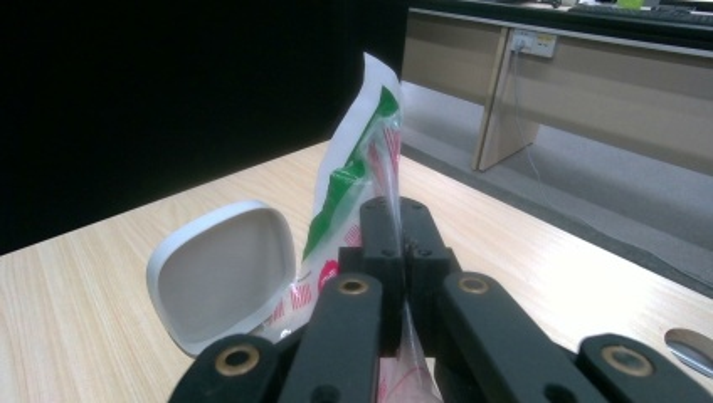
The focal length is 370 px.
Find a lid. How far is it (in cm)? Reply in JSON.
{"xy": [222, 281], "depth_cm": 18.6}
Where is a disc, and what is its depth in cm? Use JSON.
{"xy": [691, 350], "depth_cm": 31.8}
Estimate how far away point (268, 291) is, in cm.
21.5
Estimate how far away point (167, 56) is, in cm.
77.8
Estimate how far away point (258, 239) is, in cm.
19.2
